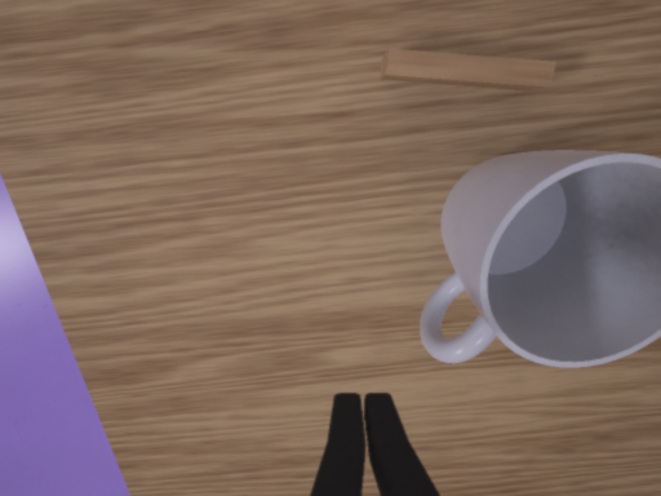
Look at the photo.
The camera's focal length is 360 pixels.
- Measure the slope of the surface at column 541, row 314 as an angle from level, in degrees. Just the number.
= 85
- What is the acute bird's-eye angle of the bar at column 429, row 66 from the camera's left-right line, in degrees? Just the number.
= 4
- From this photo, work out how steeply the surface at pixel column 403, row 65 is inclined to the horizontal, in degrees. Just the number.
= 0
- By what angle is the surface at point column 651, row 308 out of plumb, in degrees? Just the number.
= 1
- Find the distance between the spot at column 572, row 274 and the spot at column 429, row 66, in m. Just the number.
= 0.12
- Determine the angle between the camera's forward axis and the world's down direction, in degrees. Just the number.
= 20
